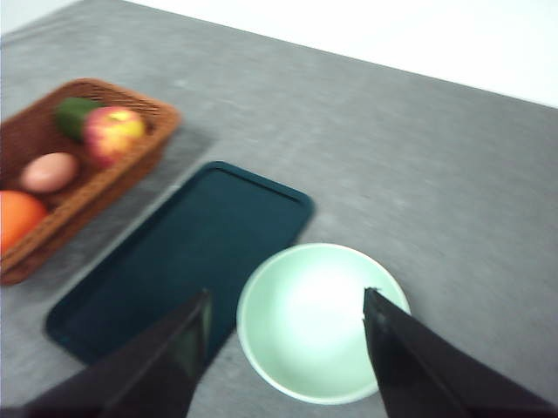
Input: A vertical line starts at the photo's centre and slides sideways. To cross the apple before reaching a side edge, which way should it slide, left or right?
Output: left
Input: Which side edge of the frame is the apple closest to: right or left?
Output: left
